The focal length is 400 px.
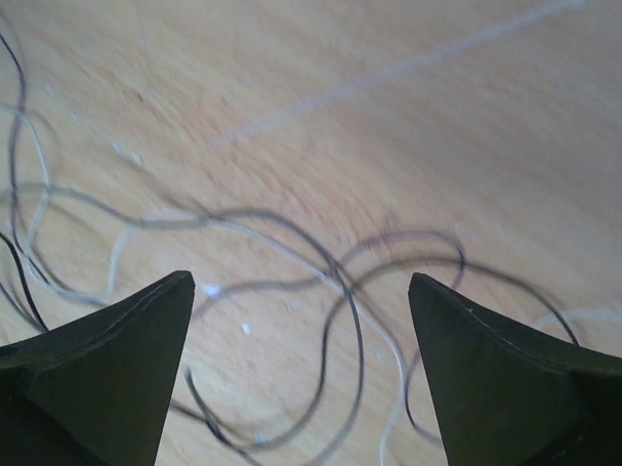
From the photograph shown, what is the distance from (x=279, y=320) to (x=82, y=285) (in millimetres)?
147

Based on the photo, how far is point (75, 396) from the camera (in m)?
0.07

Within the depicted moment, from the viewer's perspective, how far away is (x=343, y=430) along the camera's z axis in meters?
0.28

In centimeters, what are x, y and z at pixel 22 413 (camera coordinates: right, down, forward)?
(-4.3, 2.7, 6.0)

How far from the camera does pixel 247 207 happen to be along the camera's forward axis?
273mm

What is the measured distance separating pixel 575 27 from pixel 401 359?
0.769 ft

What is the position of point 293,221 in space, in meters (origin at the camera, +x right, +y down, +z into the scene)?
(-0.012, -0.008, 0.271)

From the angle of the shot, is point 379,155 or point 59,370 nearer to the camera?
point 59,370

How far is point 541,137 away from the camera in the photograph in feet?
0.81

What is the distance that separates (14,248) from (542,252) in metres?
0.37

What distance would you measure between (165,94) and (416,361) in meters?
0.25

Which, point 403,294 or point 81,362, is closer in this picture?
point 81,362

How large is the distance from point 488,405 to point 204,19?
274mm

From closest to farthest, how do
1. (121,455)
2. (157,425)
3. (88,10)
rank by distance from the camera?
(121,455) < (157,425) < (88,10)

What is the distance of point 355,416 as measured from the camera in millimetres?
279

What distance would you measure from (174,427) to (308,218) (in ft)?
0.61

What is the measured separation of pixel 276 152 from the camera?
0.878 ft

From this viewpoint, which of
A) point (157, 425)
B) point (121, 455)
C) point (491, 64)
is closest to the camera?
point (121, 455)

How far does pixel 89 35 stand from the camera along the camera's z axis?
0.27 meters

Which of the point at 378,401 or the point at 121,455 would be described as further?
the point at 378,401

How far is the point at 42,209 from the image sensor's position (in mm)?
290

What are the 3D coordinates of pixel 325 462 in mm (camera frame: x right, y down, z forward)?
(10, 164, 285)

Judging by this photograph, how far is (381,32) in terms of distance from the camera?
0.25 meters
